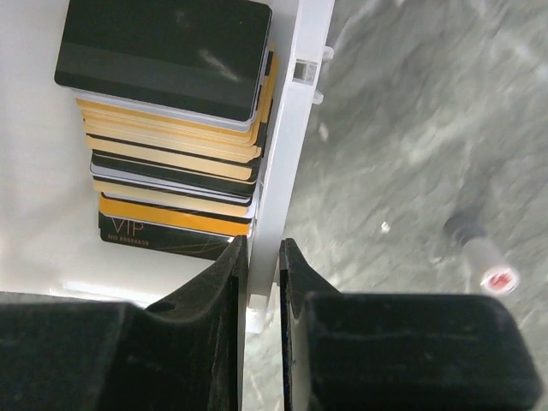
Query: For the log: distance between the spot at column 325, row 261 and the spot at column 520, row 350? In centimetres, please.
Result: ~18.4 cm
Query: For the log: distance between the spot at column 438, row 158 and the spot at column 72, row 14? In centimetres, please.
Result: ~18.2 cm
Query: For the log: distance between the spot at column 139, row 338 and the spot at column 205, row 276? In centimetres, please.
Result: ~5.8 cm
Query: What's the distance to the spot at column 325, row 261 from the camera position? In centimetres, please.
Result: ~21.3 cm
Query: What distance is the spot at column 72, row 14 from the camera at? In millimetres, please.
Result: ~133 mm
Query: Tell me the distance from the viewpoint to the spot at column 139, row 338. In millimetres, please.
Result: ~40 mm
